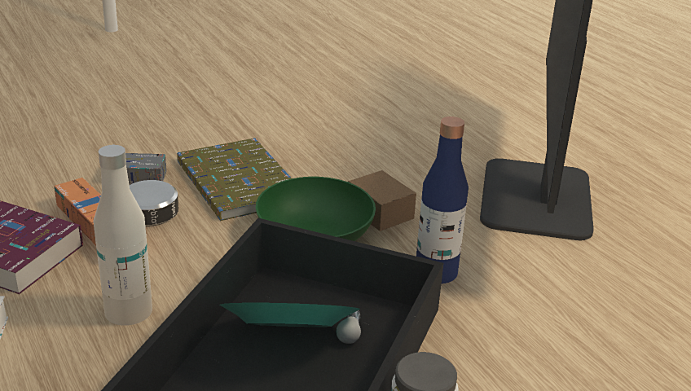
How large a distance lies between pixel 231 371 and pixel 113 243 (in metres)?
0.205

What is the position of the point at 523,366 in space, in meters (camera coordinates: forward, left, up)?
(1.081, -0.215, -0.207)

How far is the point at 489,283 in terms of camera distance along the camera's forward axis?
1.227 meters

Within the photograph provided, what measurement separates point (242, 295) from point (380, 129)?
0.550 metres

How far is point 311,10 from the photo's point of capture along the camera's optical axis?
7.152 ft

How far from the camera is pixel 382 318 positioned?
1.145m

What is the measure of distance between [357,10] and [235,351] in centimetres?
129.7

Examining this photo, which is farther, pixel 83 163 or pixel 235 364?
pixel 83 163

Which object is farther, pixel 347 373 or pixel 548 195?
pixel 548 195

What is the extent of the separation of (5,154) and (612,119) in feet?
3.607

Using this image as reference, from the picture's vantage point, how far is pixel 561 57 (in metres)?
1.233

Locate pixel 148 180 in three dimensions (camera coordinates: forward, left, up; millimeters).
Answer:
(1363, 300, 23)

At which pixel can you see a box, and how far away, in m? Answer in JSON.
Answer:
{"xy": [388, 199], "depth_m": 1.320}

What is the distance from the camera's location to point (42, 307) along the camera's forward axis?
3.749 ft

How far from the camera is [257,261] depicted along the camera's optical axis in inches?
47.72

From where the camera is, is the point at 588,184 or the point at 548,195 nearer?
the point at 548,195

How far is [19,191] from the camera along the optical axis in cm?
138.7

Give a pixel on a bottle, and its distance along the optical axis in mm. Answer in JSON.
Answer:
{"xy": [444, 202], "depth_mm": 1155}

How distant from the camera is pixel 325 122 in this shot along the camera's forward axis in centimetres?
164.2
